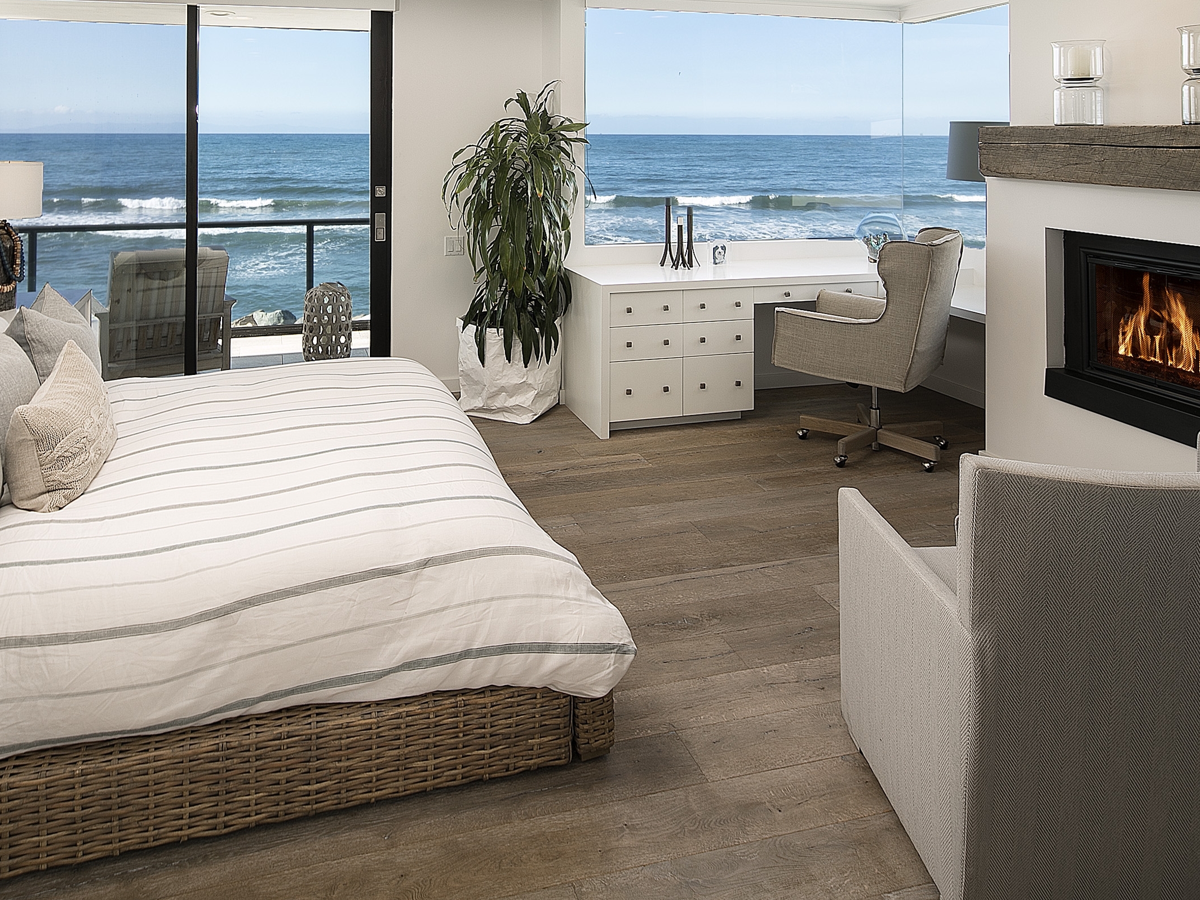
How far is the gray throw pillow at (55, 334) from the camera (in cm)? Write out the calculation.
Opposite edges: (50, 299), (100, 371)
Actual size ~ 28.9 cm
Size in the image = sqrt((100 - 50)**2 + (371 - 299)**2) = 88 px
Focal length ~ 1060 px
Distance = focal length * actual size / size in the image = 1060 * 28.9 / 88 = 348.1 cm
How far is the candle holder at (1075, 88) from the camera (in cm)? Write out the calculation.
Opposite edges: (1079, 40), (1078, 125)
Actual size ~ 32.8 cm
Size in the image = sqrt((1079 - 1078)**2 + (125 - 40)**2) = 85 px
Distance = focal length * actual size / size in the image = 1060 * 32.8 / 85 = 409.0 cm
